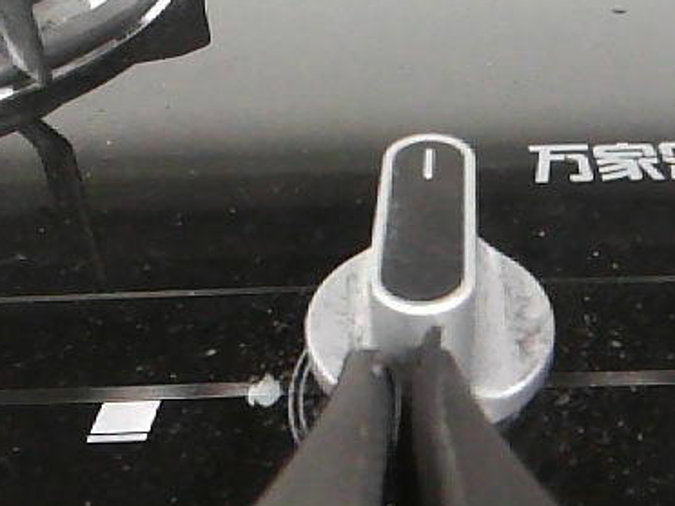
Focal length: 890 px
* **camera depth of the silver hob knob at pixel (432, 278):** 13.1 cm
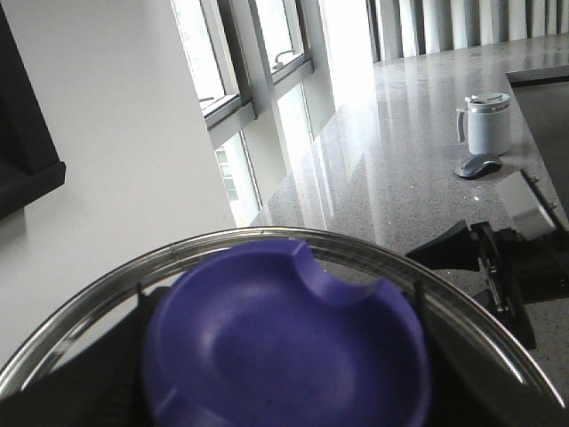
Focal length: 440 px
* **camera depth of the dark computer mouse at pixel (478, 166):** 95.4 cm
